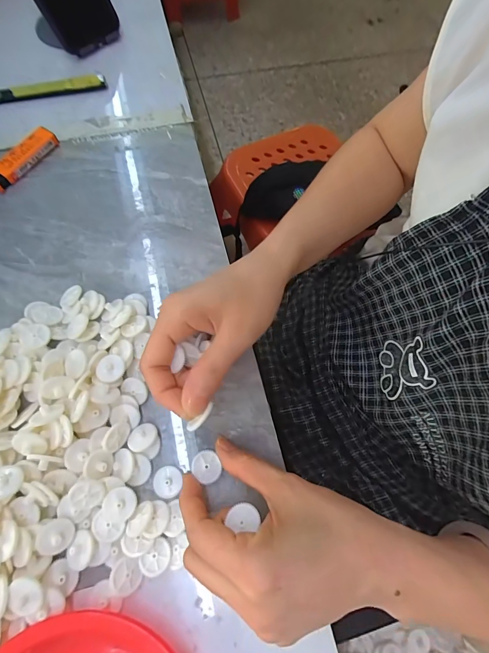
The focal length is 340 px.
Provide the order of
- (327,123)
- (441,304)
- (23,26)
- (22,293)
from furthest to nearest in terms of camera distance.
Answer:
1. (327,123)
2. (23,26)
3. (22,293)
4. (441,304)

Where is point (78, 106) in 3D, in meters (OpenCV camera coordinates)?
(-0.187, -0.248, 0.359)

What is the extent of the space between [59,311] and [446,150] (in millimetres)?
301

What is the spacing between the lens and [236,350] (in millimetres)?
216

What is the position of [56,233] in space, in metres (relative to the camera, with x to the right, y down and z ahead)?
(-0.180, -0.089, 0.311)

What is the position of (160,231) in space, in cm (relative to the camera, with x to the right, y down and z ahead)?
(-8.2, -9.2, 31.6)

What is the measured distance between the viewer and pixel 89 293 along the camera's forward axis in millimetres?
279

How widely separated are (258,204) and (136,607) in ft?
1.88

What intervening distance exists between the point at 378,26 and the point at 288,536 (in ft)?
7.47

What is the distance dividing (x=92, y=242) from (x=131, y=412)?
164mm

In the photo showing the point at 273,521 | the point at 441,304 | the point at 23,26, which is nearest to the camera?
the point at 273,521

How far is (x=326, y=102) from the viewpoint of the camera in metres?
1.54

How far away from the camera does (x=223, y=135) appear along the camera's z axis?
4.681 ft

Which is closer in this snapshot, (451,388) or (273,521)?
(273,521)

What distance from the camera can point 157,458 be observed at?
252mm

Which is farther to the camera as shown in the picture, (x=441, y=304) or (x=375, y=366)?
(x=375, y=366)

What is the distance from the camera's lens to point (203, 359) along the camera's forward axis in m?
0.21

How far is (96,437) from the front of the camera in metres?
0.24

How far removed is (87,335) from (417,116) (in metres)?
0.35

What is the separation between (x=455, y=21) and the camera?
22.8cm

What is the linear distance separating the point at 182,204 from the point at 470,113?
23.6 centimetres

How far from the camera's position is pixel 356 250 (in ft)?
1.34
